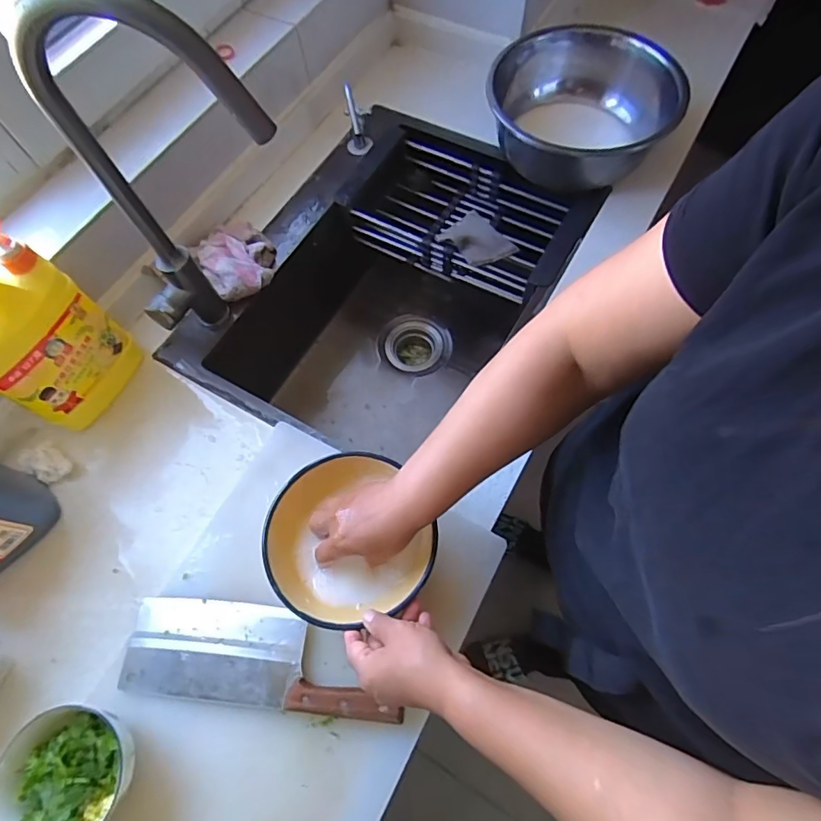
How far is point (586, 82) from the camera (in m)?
0.664
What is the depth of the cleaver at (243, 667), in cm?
50.6
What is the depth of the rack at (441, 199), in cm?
81.9
